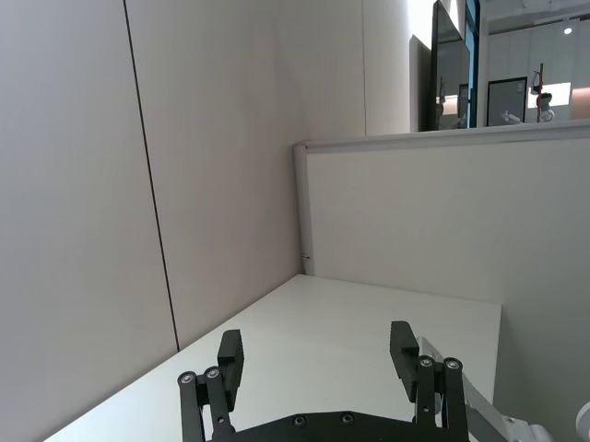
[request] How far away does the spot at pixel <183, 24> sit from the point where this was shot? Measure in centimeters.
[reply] 60.7
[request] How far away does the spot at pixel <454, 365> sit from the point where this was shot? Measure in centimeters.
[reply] 15.6
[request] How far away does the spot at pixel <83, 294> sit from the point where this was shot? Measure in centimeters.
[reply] 50.4
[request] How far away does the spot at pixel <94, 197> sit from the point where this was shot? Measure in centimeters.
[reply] 50.7
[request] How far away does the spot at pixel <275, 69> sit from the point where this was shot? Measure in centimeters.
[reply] 82.5
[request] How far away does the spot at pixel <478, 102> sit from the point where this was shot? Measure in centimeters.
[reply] 363.2
